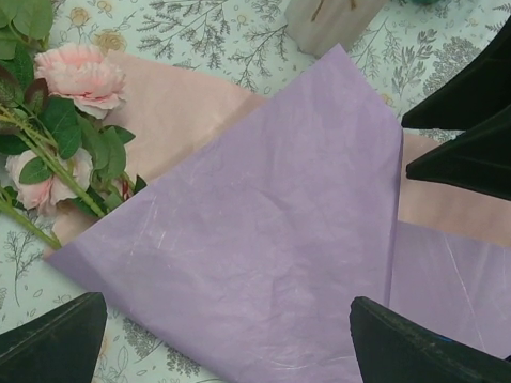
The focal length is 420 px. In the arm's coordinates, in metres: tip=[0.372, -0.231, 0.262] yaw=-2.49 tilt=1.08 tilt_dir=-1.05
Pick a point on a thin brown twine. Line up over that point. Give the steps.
Thin brown twine: at (315, 14)
Spot straight below the gripper: (171, 321)
Offset right in the picture ≈ 0.122 m
Offset up in the picture ≈ 0.283 m
Picture right, in the arm's axes = (cos(yaw), sin(yaw)) = (cos(-2.49), sin(-2.49)) = (-0.795, -0.606)
Picture up, in the arm's axes = (-sin(yaw), cos(yaw)) = (0.606, -0.795)
Move = offset right × picture right + offset up × picture up = 0.122 × (-0.795, -0.606) + 0.283 × (0.606, -0.795) = (0.075, -0.299) m
Goal = tip + move = (0.372, -0.231) + (0.075, -0.299) = (0.447, -0.530) m
Length of the move = √(0.075² + (-0.299)²) = 0.308 m
Lined up before moving (within 0.02 m)? 0.308 ≥ 0.02, so no
